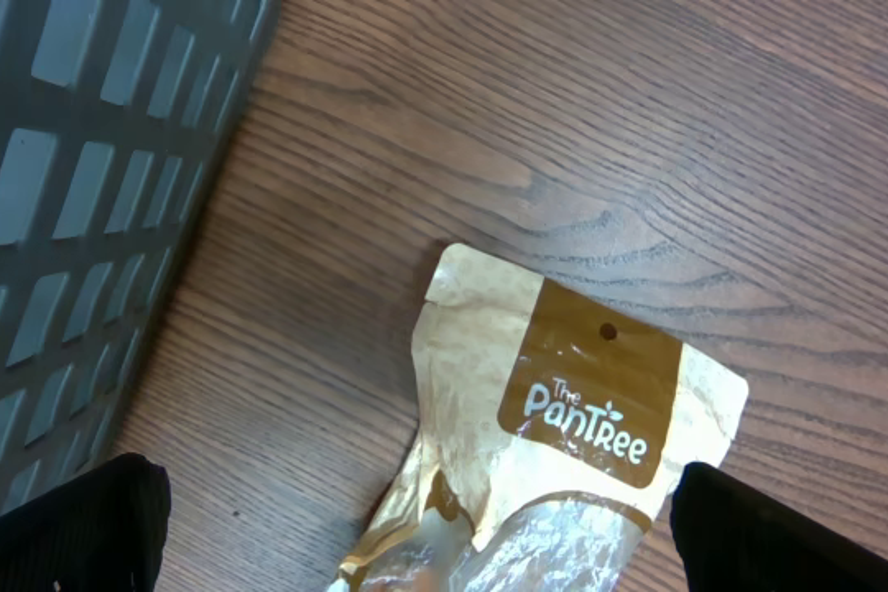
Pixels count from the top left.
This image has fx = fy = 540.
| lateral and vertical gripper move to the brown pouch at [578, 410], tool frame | right: 6.5 centimetres, down: 6.0 centimetres |
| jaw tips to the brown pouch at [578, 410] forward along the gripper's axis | 9.8 centimetres |
